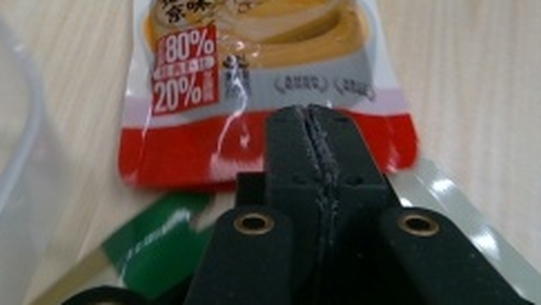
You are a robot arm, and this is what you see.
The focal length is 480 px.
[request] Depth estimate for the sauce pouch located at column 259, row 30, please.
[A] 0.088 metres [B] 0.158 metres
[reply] B
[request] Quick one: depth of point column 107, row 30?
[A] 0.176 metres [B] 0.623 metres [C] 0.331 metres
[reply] A
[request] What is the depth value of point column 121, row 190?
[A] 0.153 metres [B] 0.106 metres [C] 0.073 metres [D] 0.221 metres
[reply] A
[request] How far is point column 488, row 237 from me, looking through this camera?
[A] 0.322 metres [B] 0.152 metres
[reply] B
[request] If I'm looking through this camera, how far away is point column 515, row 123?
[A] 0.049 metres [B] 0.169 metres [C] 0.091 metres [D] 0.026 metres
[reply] B
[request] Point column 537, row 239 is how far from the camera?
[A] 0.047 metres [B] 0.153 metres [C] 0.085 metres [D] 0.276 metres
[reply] B
